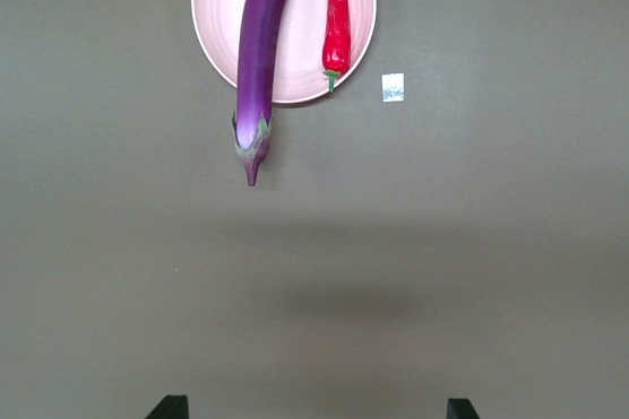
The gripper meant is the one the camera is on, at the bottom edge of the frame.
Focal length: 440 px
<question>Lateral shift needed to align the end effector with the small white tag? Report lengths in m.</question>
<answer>Right 0.06 meters</answer>
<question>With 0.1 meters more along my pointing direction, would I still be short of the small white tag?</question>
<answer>Yes</answer>
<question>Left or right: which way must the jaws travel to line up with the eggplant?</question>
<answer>Left</answer>
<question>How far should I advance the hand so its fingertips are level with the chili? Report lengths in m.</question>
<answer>0.32 meters</answer>
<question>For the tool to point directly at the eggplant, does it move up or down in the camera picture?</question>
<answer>Up</answer>
